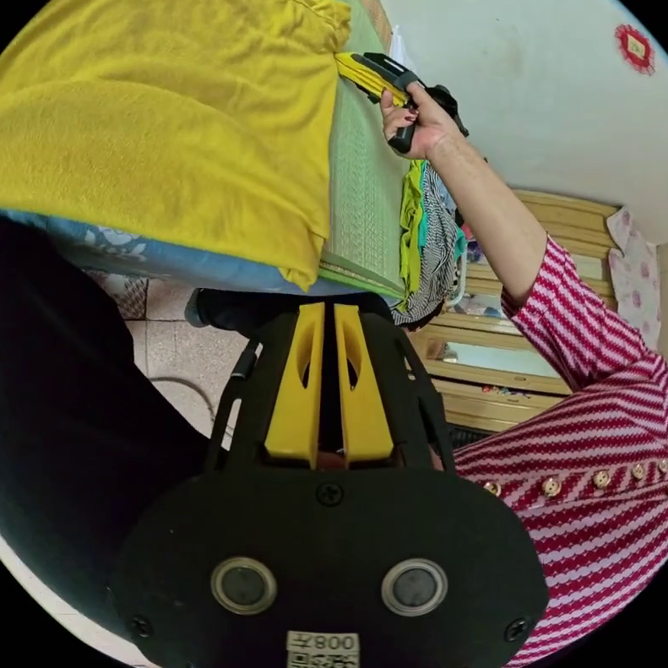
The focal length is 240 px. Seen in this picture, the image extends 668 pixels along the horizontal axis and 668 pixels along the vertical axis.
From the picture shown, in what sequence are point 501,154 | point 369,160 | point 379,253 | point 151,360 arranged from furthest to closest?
point 501,154
point 151,360
point 379,253
point 369,160

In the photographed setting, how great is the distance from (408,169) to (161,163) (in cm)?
97.3

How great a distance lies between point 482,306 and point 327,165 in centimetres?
202.3

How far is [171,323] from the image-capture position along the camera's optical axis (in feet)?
2.253

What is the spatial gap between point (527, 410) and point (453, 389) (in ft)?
2.325

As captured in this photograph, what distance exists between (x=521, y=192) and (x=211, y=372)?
2.712m

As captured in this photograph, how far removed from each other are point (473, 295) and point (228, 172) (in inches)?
83.82

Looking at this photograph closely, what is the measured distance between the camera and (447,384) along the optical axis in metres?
1.889

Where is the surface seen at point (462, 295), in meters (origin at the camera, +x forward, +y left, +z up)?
(1.811, -1.083, 0.312)

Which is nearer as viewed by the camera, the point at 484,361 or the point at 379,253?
the point at 379,253

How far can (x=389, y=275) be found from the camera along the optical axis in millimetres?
631

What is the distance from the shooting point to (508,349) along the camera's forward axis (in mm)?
1711

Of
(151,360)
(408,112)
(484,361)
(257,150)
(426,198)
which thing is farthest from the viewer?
(484,361)

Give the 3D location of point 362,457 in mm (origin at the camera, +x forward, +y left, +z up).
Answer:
(65, -8, -36)

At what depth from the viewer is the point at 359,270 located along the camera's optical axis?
44.0 cm

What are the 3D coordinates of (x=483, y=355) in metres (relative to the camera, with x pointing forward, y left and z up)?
(1.828, -1.298, -0.202)

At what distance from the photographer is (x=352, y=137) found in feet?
1.101

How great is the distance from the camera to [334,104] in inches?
10.42

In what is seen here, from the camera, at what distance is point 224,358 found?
894 mm

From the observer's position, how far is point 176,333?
2.324 ft

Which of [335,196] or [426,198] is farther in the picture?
[426,198]

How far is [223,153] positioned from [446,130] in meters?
0.302

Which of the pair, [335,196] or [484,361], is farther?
[484,361]
